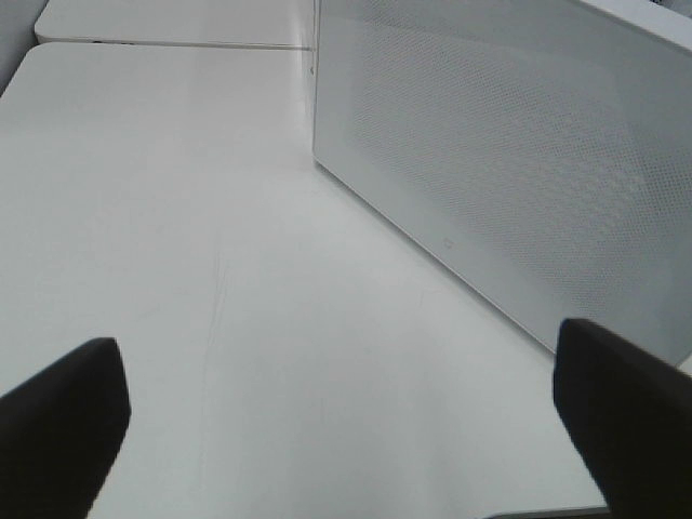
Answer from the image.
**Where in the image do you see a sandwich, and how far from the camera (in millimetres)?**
Sandwich not visible

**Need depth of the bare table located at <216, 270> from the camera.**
459 mm

